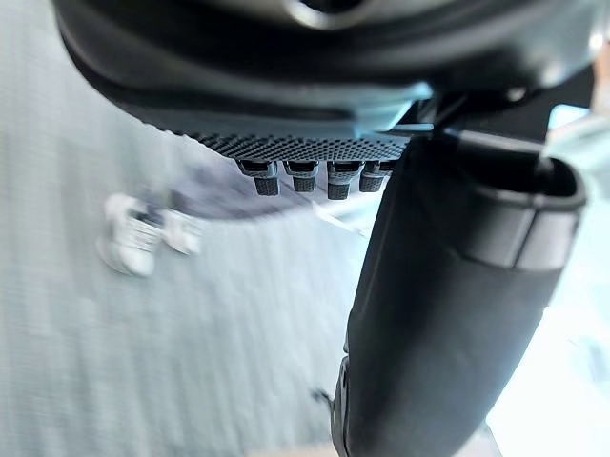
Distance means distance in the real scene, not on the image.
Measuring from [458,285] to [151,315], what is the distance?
861 mm

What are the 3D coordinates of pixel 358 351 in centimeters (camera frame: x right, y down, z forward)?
(0.9, 2.4, 6.3)

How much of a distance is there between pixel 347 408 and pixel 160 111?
7.7cm

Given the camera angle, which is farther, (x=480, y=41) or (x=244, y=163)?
(x=244, y=163)

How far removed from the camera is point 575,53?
1.54 inches

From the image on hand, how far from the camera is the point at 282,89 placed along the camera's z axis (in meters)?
0.045

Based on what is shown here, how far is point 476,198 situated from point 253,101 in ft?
0.128

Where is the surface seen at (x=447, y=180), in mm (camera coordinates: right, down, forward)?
(21, -10, 46)

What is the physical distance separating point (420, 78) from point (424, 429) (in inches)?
2.75

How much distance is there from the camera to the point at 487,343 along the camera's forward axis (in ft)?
0.170

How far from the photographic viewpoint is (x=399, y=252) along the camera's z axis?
52 millimetres

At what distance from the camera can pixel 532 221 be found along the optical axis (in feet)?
0.138

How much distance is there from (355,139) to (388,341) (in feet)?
0.141

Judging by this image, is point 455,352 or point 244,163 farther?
point 244,163

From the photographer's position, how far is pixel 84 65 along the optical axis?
4.7 cm

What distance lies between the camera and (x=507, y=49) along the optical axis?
39 millimetres

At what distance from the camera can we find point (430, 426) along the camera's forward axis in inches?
2.45

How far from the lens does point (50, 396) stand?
52.5 cm

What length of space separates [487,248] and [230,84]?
0.048 m

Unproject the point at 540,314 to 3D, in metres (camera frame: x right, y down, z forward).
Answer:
(0.039, 0.013, 0.049)

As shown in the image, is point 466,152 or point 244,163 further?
point 244,163
